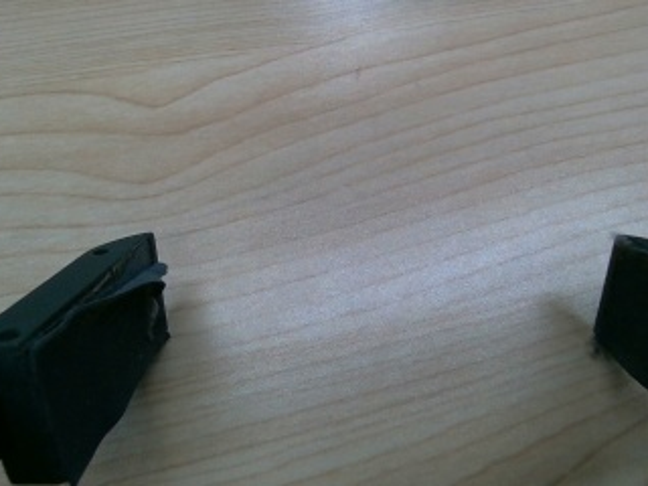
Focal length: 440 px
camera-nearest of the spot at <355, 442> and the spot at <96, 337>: the spot at <96, 337>
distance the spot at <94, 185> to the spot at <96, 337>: 9 cm
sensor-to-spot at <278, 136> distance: 15 cm
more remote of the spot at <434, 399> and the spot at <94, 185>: the spot at <94, 185>
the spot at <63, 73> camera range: 16 cm
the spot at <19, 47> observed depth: 16 cm
